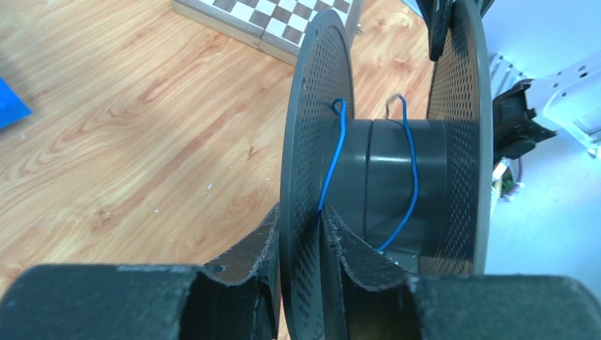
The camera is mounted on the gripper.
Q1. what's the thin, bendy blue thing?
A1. a wire or cord

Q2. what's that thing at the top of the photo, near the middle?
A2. a checkered board, like a chessboard

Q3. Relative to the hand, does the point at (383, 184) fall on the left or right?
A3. right

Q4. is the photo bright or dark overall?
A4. pretty bright

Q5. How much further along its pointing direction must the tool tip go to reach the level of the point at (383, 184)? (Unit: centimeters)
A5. 1.6 cm

